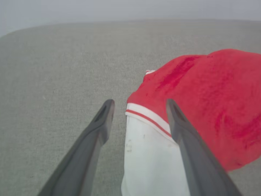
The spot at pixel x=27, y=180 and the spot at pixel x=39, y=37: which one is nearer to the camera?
The spot at pixel x=27, y=180
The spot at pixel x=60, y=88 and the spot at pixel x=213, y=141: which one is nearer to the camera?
The spot at pixel x=213, y=141
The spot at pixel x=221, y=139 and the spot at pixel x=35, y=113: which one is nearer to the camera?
The spot at pixel x=221, y=139
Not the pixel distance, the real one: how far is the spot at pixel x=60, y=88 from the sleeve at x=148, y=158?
180 mm
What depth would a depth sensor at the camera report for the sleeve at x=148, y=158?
153 mm
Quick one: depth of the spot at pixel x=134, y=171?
149 mm
